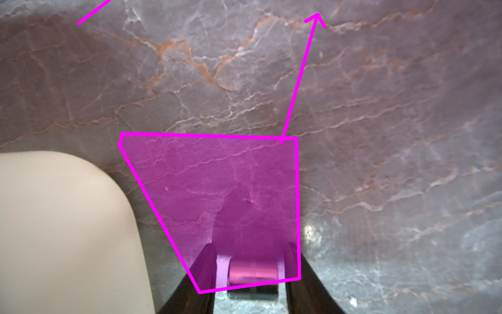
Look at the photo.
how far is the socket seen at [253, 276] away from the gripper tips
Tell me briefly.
Something like 1.1 cm.
